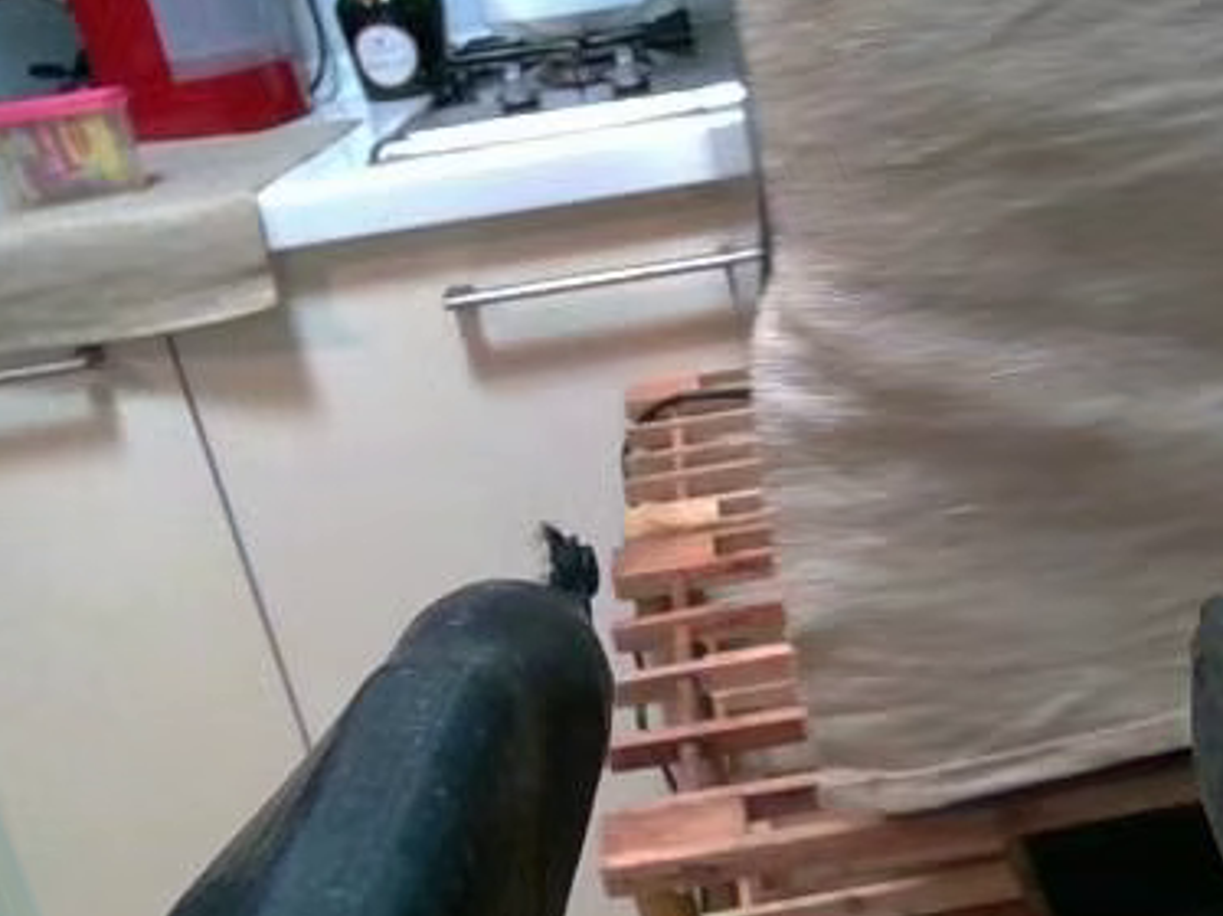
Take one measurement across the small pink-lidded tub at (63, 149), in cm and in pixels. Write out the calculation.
Actual size ≈ 6.6 cm
Edge pixels: (53, 95), (72, 198)
Apparent size = √((72 - 53)² + (198 - 95)²) = 105 px
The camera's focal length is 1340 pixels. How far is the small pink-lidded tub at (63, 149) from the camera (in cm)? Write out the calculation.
Distance from the camera = focal length × actual size / apparent size = 1340 × 6.6 / 105 = 84.2 cm
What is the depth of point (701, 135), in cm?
84.5
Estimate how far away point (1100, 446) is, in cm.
41.9
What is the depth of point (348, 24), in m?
1.169
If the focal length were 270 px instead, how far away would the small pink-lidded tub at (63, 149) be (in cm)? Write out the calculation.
Distance from the camera = focal length × actual size / apparent size = 270 × 6.6 / 105 = 17.0 cm
